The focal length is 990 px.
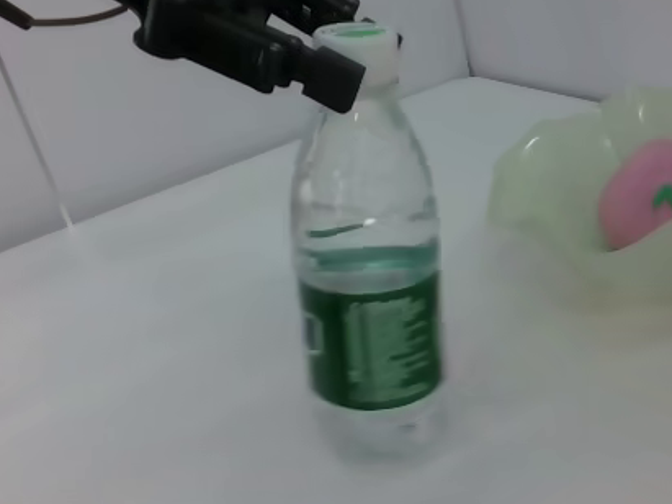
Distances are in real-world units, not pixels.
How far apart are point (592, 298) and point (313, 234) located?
184 mm

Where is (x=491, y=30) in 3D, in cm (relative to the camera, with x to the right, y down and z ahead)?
(13.8, -19.7, 87.2)

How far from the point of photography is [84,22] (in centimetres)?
77.8

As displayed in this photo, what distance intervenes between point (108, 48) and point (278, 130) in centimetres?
16.0

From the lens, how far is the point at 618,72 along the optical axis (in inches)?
29.02

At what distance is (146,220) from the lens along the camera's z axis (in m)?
0.807

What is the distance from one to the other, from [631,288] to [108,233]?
0.454 meters

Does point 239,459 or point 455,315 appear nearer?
point 239,459

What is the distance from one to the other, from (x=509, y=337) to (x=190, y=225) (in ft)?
1.146

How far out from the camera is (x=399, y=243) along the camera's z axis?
15.00 inches

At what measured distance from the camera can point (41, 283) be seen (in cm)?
73.1

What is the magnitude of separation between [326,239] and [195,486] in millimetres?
137

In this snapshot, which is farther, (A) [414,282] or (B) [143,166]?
(B) [143,166]

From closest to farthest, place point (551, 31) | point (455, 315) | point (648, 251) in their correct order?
point (648, 251), point (455, 315), point (551, 31)

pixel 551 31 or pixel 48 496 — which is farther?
pixel 551 31

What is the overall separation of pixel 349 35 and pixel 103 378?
28.2 cm

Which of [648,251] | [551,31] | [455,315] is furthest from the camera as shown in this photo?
[551,31]

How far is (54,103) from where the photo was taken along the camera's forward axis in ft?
2.622

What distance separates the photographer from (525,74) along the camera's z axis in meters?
0.854

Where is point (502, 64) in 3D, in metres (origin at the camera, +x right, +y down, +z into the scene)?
(0.149, -0.168, 0.880)

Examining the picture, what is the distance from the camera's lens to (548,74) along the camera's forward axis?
82.3 cm

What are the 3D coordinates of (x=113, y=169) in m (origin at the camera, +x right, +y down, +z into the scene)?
(-0.183, -0.068, 0.834)

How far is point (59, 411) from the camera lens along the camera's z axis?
21.45 inches
